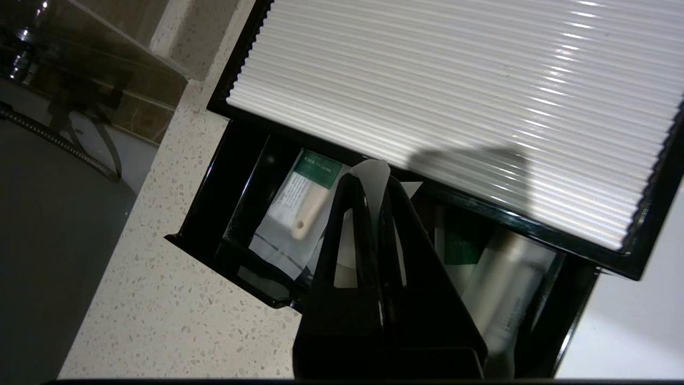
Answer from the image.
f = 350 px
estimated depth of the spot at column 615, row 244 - 12.5 cm
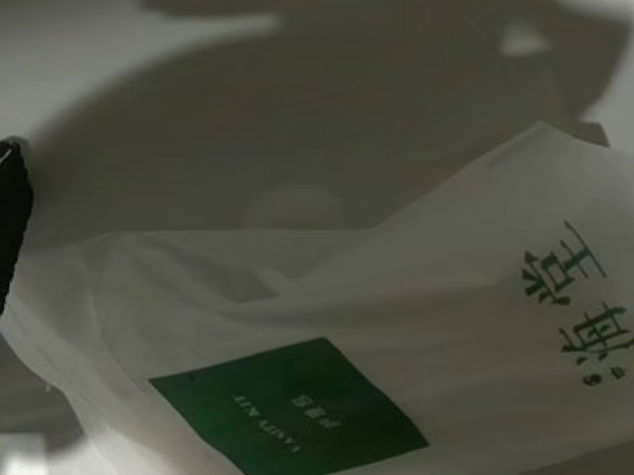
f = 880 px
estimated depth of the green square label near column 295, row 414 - 11.3 cm
